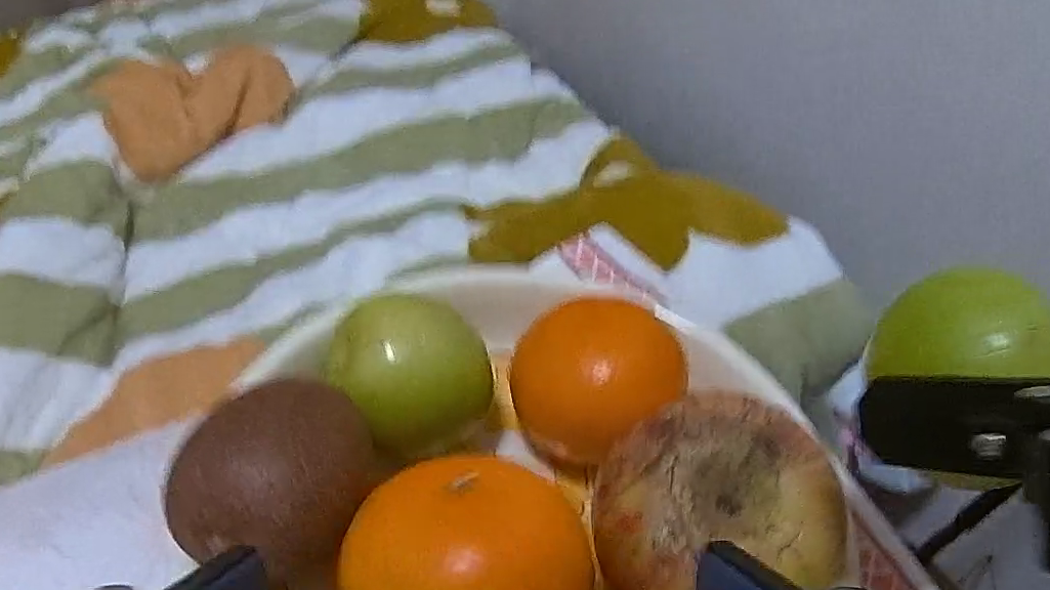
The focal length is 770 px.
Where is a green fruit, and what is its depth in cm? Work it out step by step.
Position in the image: (410, 369)
Edges: (357, 302), (469, 440)
Size in the image = √((469 − 357)² + (440 − 302)²) = 178 px
Real size ≈ 5.5 cm
Depth = focal length × real size ÷ size in the image = 770 × 5.5 ÷ 178 = 23.8 cm
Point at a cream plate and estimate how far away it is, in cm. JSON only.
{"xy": [724, 362], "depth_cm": 26.2}
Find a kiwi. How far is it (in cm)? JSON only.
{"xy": [271, 468], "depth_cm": 18.1}
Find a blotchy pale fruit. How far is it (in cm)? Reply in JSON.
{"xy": [721, 502], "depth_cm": 18.6}
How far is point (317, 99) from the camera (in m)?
0.75
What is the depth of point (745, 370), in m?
0.26
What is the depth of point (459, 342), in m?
0.23
